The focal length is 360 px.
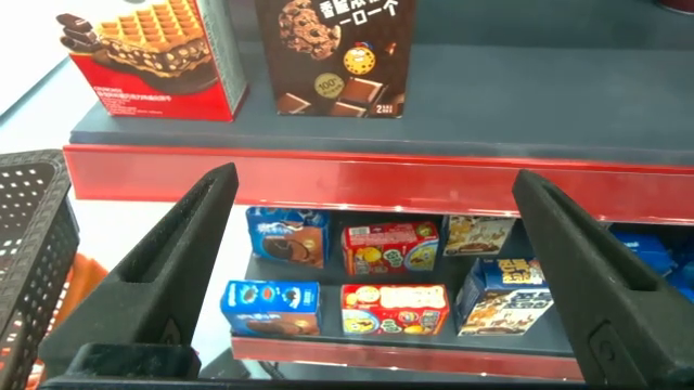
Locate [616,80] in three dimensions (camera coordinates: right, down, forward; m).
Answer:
(0.208, -0.092, 0.272)

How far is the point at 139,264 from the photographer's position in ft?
0.269

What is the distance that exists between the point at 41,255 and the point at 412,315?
393 millimetres

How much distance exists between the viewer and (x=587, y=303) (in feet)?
0.283

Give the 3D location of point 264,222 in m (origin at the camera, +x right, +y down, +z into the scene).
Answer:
(-0.125, 0.035, 0.536)

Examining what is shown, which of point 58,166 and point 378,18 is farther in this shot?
point 58,166

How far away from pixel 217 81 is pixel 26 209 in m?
0.245

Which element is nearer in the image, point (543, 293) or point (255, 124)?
point (255, 124)

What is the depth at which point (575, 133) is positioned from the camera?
0.763ft

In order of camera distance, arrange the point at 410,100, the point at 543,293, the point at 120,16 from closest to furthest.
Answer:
the point at 120,16 < the point at 410,100 < the point at 543,293

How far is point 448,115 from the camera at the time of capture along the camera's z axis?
0.241m

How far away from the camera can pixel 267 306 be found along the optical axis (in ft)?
1.510

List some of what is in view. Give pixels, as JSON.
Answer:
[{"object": "black mesh basket", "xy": [33, 249]}]

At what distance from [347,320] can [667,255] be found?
43.1 centimetres

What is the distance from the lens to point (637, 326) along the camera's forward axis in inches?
2.80

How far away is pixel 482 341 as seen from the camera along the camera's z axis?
0.496m

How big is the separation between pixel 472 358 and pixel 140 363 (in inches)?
20.50

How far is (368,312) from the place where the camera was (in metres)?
0.463
